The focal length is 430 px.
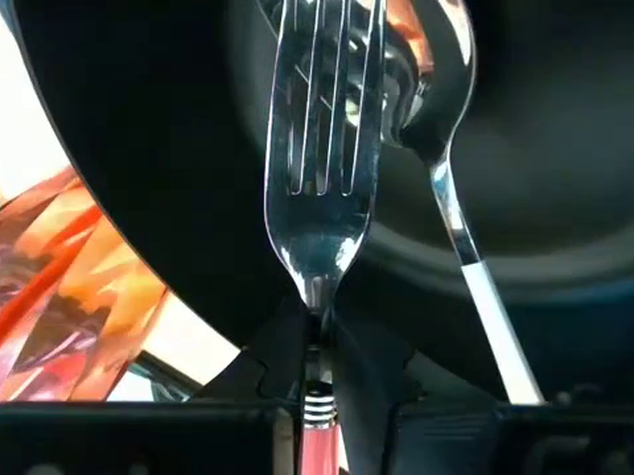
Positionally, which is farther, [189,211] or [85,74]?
[189,211]

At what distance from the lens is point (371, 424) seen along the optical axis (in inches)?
2.71

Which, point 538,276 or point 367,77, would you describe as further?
point 538,276

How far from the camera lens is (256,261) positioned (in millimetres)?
143

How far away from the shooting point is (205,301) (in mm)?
134

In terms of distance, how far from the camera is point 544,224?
0.424ft

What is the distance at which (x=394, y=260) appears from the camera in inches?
6.26

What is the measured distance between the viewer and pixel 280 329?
8.3cm

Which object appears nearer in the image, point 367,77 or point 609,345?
point 367,77

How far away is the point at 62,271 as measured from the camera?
0.445 feet

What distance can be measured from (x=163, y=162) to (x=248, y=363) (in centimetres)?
7.5

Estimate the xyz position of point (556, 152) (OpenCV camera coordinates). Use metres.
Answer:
(0.060, -0.022, 0.113)

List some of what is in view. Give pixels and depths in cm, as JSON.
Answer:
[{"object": "metal fork", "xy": [318, 172], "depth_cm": 9.9}, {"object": "spoon", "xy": [443, 119], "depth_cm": 11.5}]

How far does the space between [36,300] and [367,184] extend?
10.9 centimetres

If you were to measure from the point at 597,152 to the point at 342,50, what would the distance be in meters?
0.067

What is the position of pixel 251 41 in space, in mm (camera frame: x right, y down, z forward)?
(-19, -56, 122)

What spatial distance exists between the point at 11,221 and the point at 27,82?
0.123 metres

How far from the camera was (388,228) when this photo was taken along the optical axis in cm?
15.8
